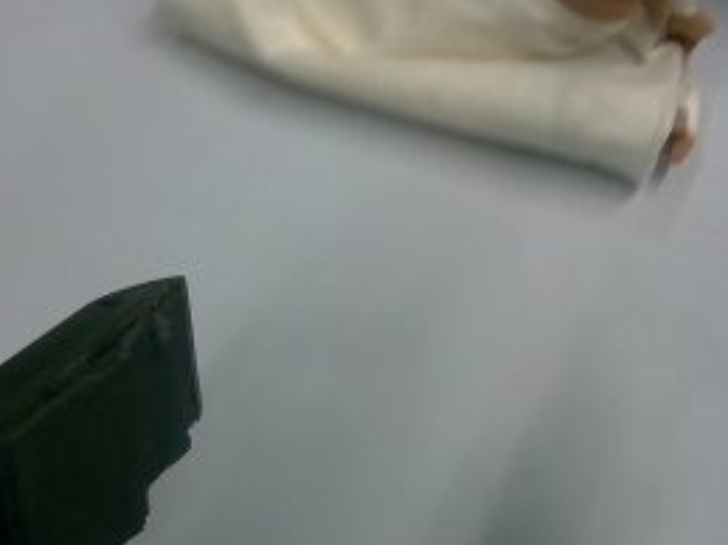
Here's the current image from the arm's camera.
In this image, is point (x=490, y=29) over 40 cm away from the camera? Write 1 for yes and 0 for no.
0
What is the direct line distance between point (x=88, y=372) and point (x=378, y=248)? I need it in cm. Digits only.
13.7
Is point (x=88, y=372) located more distant from the camera compared to point (x=428, y=476)? Write 1 for yes and 0 for no.
0
What's the distance from my viewpoint to point (x=88, y=391)? I need it in cm. Digits only.
7.0
Compute the depth of point (x=113, y=532) in camera coordinates. I need it in cm. Digits only.
7.3
Estimate the distance from the camera to point (x=378, y=248). I need it in cm. Digits only.
20.3
